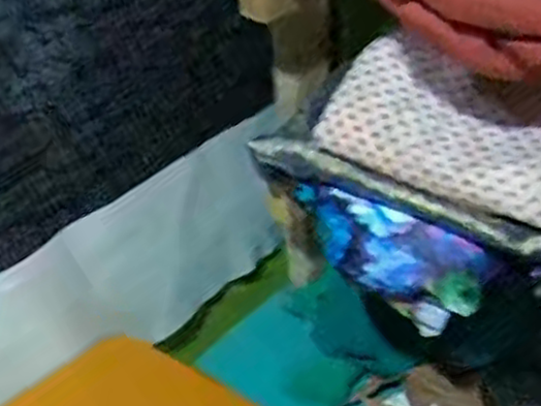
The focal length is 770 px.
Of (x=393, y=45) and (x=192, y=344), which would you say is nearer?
(x=393, y=45)

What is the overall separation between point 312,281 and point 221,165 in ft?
0.66

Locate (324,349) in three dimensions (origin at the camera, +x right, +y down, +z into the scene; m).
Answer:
(0.068, 0.184, 0.956)

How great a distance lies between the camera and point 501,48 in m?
0.57

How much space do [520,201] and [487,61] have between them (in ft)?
0.40

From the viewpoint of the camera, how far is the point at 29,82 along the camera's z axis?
2.372ft

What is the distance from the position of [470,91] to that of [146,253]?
0.43m

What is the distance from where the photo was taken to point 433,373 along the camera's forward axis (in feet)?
2.86

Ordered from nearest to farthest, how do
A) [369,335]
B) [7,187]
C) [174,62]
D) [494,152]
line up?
[494,152], [7,187], [174,62], [369,335]

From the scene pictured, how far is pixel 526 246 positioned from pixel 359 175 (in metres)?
0.17

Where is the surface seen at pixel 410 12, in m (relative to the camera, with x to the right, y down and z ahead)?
(0.110, -0.147, 0.617)

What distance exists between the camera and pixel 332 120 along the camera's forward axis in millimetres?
736

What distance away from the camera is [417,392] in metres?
0.87

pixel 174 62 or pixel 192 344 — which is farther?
pixel 192 344

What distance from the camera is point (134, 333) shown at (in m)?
0.93

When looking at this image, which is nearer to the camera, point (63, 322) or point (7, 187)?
point (7, 187)

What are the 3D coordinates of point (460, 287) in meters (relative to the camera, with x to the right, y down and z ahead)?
(0.171, 0.076, 0.684)

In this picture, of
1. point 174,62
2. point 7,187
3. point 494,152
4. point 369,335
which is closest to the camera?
point 494,152

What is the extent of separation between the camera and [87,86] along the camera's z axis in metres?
0.78

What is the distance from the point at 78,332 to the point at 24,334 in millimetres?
63

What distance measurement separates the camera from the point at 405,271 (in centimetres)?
68.5

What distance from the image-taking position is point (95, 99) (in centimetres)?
79.9

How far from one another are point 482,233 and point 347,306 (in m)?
0.35
